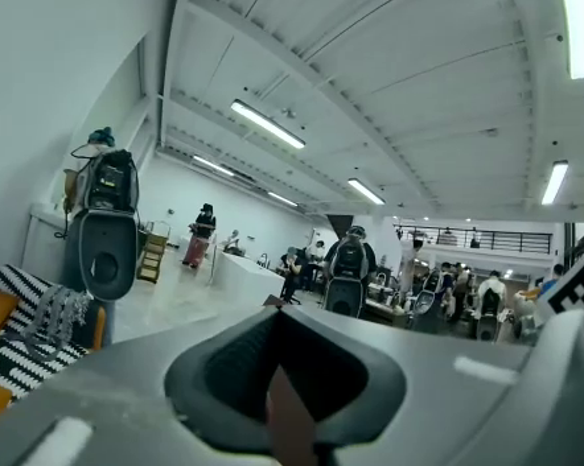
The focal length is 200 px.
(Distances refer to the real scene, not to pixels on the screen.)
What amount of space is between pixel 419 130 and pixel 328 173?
6.991 feet

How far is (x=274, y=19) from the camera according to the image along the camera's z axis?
109.1 cm

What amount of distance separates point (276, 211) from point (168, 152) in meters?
2.99

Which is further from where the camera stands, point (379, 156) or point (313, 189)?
point (313, 189)

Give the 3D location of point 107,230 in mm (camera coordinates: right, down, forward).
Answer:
(-875, 14, 745)

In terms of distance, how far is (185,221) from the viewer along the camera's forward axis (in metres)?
4.31

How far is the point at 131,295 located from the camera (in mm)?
1744

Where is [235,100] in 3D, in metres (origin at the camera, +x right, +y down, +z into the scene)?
(-0.622, -1.487, 1.915)

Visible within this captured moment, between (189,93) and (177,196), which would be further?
(177,196)

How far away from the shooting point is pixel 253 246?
4806mm

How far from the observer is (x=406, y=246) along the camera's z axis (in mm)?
4248

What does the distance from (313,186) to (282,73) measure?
308.3cm

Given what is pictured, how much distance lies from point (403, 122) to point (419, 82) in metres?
0.60

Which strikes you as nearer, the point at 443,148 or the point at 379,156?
the point at 443,148

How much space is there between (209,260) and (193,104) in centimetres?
320.9

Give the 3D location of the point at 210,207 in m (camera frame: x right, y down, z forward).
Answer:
(-1.702, -0.504, 3.985)

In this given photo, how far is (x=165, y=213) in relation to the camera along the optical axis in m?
4.09

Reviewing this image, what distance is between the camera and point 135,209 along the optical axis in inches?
34.48

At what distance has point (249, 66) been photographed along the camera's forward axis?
1.69 metres

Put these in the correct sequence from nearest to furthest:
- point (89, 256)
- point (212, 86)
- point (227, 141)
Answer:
point (89, 256)
point (212, 86)
point (227, 141)

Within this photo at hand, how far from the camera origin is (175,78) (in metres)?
2.00

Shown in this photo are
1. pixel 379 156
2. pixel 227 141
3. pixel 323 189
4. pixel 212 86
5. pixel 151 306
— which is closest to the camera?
pixel 151 306

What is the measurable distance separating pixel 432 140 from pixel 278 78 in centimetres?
199.2
